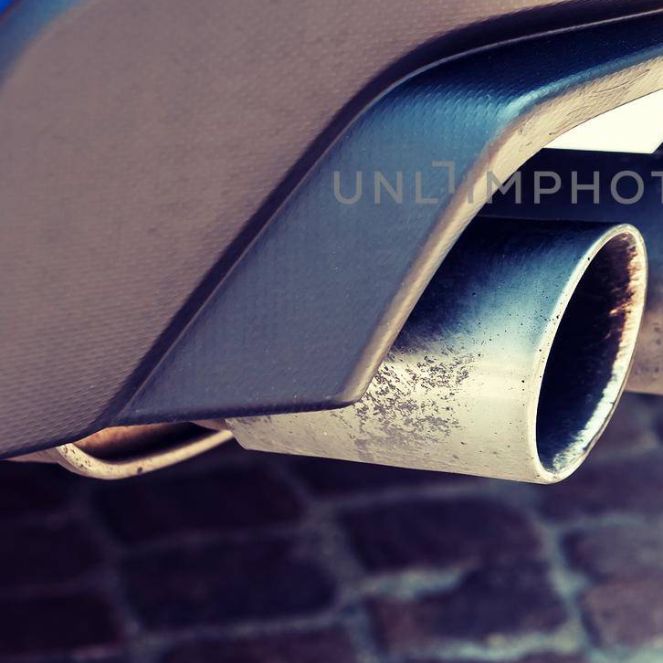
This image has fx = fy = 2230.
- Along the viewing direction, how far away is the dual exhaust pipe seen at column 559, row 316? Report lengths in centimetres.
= 80.0
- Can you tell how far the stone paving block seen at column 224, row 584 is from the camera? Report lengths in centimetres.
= 108.6
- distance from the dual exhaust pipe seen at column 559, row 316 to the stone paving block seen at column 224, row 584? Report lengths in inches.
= 14.2
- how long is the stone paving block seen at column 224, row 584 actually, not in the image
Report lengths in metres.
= 0.101
